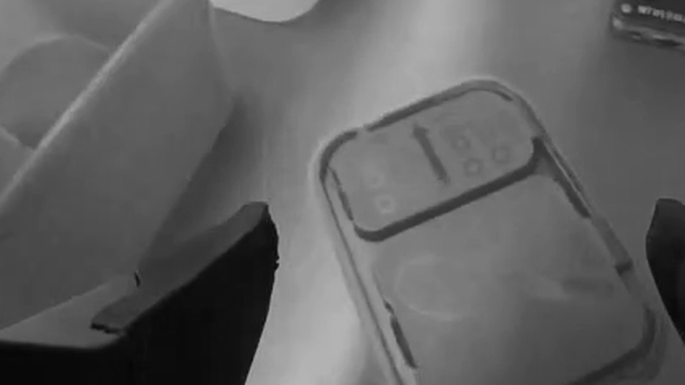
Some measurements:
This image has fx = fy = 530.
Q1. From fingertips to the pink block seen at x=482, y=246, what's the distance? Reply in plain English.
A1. It's 1.9 cm.

